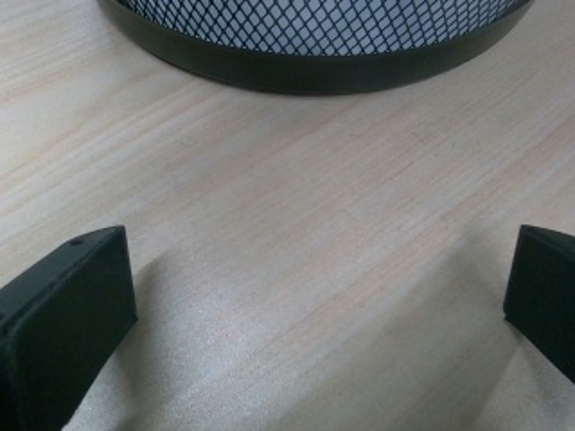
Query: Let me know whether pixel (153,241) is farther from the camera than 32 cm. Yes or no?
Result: no
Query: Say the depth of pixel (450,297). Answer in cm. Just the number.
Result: 13.4
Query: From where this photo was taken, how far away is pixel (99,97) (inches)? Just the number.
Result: 6.6
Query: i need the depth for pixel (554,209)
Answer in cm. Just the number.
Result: 15.2
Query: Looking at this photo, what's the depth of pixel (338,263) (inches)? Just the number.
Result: 5.4
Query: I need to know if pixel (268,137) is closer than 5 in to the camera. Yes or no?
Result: no
